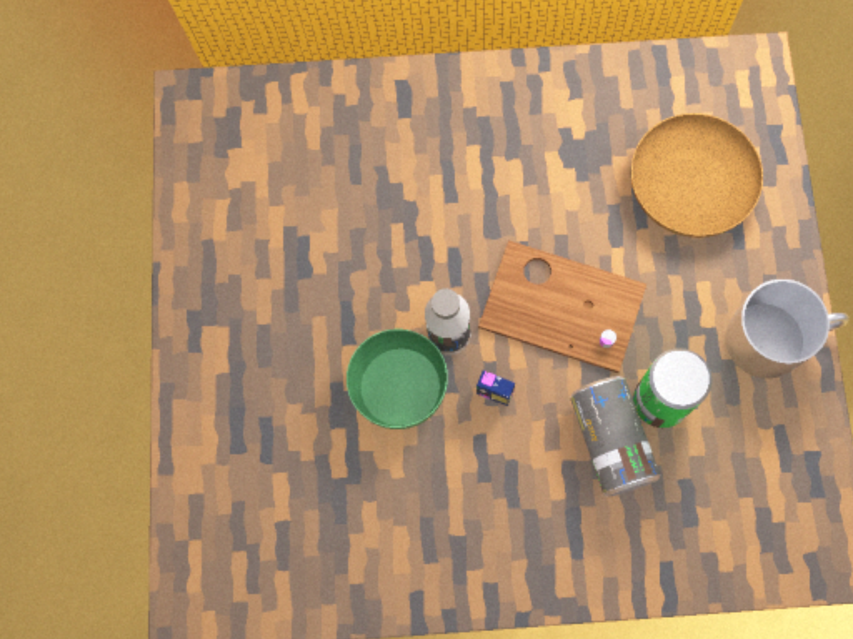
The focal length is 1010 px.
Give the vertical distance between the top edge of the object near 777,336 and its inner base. roughly 0.081 metres
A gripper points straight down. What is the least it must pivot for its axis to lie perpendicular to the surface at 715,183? roughly 0 deg
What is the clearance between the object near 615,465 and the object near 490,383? roughly 0.064 metres
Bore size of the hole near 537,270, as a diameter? roughly 0.033 metres
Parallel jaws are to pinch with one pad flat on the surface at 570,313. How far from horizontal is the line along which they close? roughly 90 deg
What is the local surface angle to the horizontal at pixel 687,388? roughly 0 deg
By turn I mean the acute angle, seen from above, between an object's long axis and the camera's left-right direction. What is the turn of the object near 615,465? roughly 73 deg
